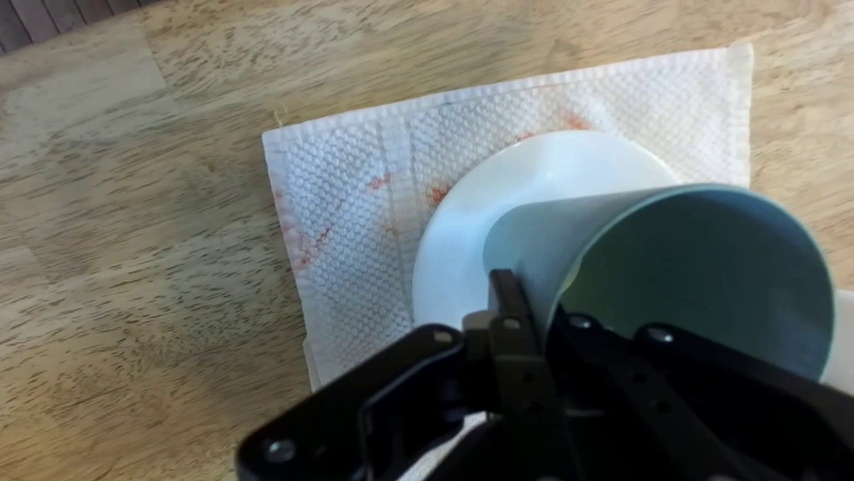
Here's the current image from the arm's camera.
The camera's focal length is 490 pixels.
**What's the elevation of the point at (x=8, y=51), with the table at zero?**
0.0 in

